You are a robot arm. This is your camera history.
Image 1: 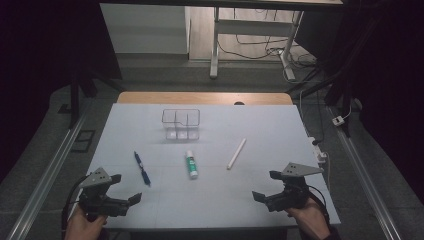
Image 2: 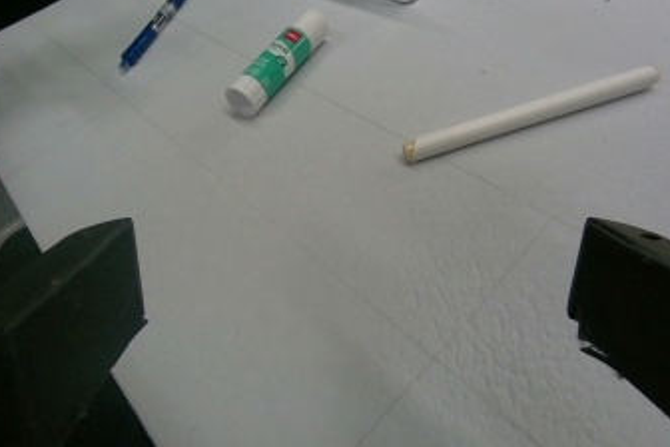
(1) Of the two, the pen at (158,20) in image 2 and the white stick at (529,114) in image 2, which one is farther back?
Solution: The pen sits farther back.
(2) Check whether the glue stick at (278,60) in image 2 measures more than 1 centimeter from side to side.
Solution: yes
